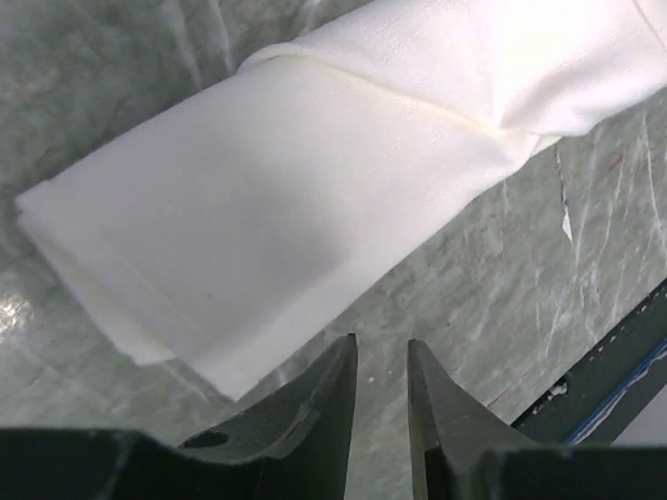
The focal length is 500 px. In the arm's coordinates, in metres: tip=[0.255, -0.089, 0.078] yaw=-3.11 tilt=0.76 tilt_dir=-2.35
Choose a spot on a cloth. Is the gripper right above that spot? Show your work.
Cloth: pixel (153, 228)
Spot straight below the gripper: (319, 302)
Offset right in the image ≈ -0.050 m
Offset up in the image ≈ 0.035 m
Image right, in the arm's axes = (cos(yaw), sin(yaw)) = (cos(-3.11), sin(-3.11)) = (-1.000, -0.032)
Image up, in the arm's axes = (-sin(yaw), cos(yaw)) = (0.032, -1.000)
Move = offset right × image right + offset up × image up = -0.050 × (-1.000, -0.032) + 0.035 × (0.032, -1.000) = (0.051, -0.033) m
Goal = tip + move = (0.255, -0.089) + (0.051, -0.033) = (0.306, -0.122) m
Distance to move = √(0.051² + (-0.033)²) = 0.061 m
Lined up (within 0.02 m)? 0.061 ≥ 0.02, so no
